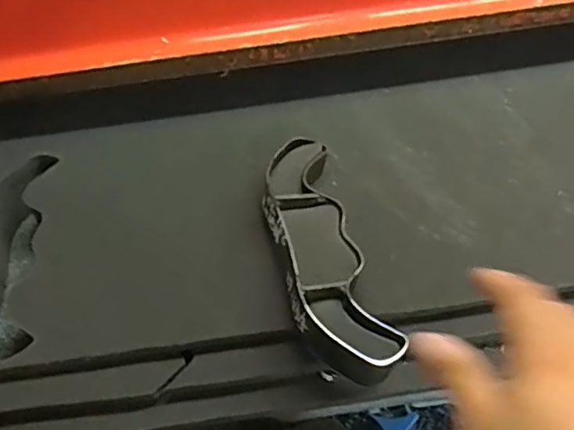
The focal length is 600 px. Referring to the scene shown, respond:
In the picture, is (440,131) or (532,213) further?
(440,131)

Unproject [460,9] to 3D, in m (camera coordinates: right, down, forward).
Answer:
(0.163, -0.194, 0.569)

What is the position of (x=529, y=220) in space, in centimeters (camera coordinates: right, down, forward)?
(20.1, 0.5, 49.9)

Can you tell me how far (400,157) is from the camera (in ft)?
1.82

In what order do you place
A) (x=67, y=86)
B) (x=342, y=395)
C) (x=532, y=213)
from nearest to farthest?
(x=342, y=395), (x=532, y=213), (x=67, y=86)

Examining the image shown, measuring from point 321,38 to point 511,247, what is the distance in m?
0.26

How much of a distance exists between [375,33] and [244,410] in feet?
1.19

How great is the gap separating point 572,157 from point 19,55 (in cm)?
51.4

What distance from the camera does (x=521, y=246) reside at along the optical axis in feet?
1.59

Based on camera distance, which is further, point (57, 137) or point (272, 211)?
point (57, 137)

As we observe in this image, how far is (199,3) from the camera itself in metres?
0.55

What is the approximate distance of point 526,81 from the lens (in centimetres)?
60.4

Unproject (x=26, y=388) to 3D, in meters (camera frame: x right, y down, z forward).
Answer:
(-0.190, 0.127, 0.441)

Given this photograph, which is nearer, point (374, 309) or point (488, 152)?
point (374, 309)

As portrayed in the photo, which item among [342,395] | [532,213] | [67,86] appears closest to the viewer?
[342,395]

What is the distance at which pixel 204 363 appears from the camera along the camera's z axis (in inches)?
17.77

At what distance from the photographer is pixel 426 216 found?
51.1 cm

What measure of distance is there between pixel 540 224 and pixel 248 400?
275 millimetres

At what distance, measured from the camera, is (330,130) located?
578 millimetres

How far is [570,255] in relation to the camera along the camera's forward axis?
476 millimetres

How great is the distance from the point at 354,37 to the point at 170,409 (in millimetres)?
370

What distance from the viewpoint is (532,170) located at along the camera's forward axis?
52.9 cm

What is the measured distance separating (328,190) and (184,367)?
7.74 inches
